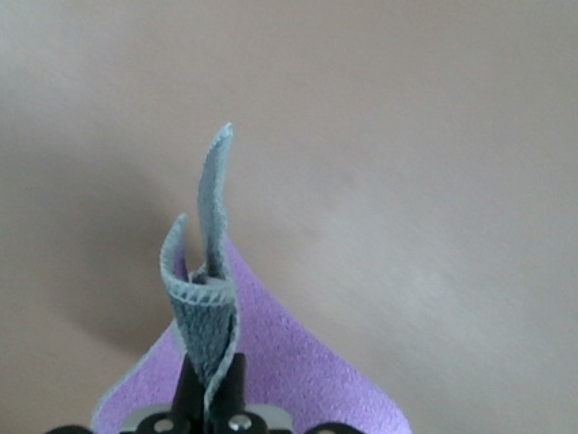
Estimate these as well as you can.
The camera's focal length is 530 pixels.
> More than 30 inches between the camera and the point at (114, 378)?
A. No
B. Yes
A
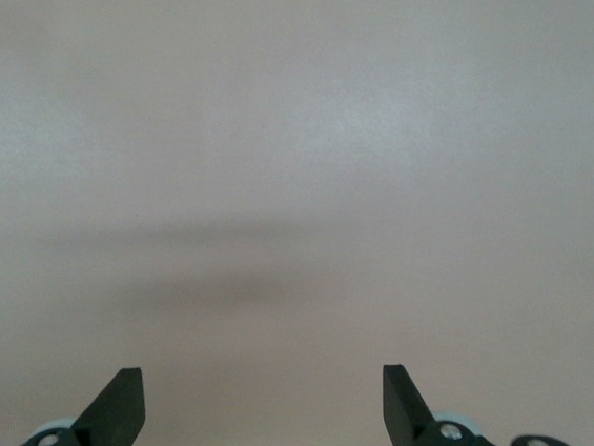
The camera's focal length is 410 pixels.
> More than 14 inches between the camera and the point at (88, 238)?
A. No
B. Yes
B
